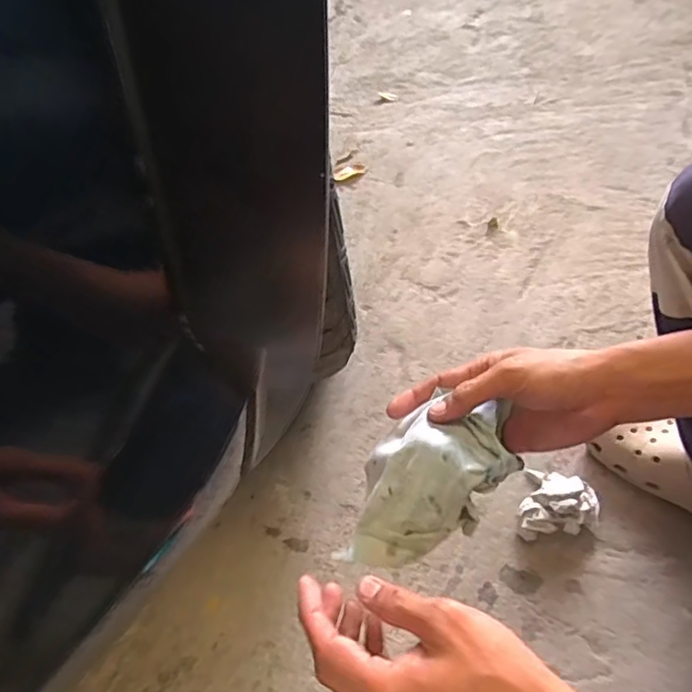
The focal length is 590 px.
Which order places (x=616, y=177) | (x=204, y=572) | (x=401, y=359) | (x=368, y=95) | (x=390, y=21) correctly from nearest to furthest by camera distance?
(x=204, y=572) < (x=401, y=359) < (x=616, y=177) < (x=368, y=95) < (x=390, y=21)

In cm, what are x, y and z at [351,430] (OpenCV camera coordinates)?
(0.8, 12.5, 86.7)

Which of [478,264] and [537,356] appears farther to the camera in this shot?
[478,264]

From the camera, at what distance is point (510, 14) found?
165.4 cm

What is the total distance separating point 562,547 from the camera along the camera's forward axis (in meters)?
0.730

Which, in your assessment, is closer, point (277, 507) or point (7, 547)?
point (7, 547)

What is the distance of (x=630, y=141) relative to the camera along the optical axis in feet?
4.070

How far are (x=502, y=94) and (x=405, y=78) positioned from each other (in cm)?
24.2

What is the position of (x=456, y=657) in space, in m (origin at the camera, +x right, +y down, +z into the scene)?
(0.061, 0.171, 0.322)

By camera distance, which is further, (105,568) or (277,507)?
(277,507)

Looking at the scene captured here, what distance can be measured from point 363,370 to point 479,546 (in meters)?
0.319

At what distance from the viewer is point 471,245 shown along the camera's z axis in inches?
42.85

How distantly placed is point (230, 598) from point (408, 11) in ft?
5.307

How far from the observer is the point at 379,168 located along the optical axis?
125.7cm

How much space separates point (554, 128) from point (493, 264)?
445 mm

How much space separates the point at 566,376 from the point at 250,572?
0.508 metres

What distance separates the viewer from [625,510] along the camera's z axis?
752 mm

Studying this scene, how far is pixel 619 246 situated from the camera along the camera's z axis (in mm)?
1041

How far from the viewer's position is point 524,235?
3.555 feet

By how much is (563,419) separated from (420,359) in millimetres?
507

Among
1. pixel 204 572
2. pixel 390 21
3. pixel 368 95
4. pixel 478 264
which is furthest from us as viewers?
pixel 390 21

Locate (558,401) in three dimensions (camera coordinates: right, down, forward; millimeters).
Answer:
(150, 39, 416)

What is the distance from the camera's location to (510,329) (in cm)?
94.5
